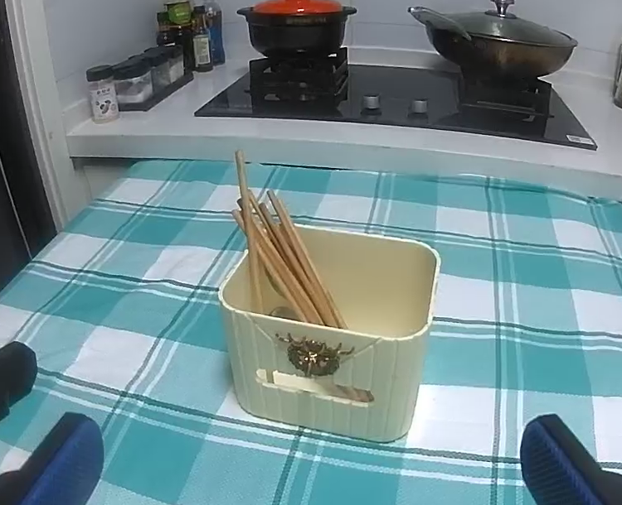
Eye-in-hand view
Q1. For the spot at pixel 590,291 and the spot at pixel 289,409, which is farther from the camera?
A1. The spot at pixel 590,291.

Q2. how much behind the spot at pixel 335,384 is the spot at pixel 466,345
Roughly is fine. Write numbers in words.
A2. Twelve centimetres.

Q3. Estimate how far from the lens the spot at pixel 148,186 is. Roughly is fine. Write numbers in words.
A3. Eighty-one centimetres.

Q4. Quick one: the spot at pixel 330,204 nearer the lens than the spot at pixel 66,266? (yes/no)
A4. No.

